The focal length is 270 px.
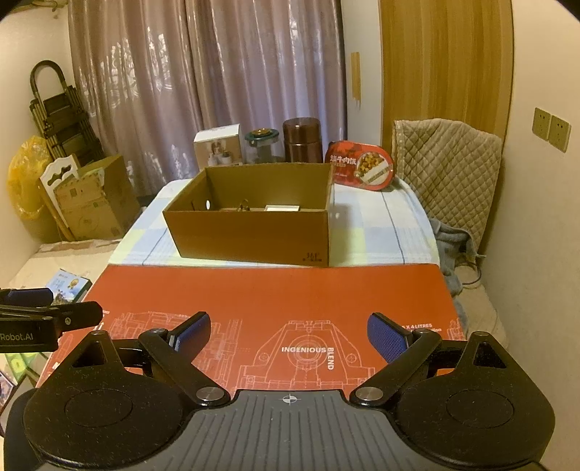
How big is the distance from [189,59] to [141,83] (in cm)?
38.4

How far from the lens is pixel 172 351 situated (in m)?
0.076

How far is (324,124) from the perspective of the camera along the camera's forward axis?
155.9cm

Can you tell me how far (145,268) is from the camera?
0.581 metres

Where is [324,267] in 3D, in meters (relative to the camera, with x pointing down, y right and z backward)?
(0.032, 0.069, -0.533)

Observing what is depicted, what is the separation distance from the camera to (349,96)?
1.276m

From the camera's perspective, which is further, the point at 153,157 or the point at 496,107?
the point at 153,157

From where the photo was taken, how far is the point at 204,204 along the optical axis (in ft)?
2.237

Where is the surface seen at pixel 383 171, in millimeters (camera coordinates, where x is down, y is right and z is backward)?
(-219, 261, -700)

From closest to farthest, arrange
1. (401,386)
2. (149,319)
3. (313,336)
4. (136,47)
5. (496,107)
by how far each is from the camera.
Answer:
(401,386)
(313,336)
(149,319)
(496,107)
(136,47)

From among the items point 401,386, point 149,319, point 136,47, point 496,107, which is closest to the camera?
point 401,386

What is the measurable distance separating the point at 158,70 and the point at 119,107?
16.49 inches

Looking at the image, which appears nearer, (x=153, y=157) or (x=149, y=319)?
(x=149, y=319)

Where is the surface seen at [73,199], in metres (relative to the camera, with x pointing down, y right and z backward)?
(-0.277, -1.152, -1.093)

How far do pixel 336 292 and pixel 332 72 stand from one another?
1376 mm

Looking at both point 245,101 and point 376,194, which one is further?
point 245,101

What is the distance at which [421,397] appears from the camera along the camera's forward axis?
0.170 feet

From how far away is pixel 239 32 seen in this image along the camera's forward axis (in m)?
1.184

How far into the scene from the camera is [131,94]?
137.4 centimetres

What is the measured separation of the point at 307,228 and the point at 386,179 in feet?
1.201

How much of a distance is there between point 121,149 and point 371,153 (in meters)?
1.813

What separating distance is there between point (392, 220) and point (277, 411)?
0.644m

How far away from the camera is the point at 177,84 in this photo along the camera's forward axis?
54.18 inches
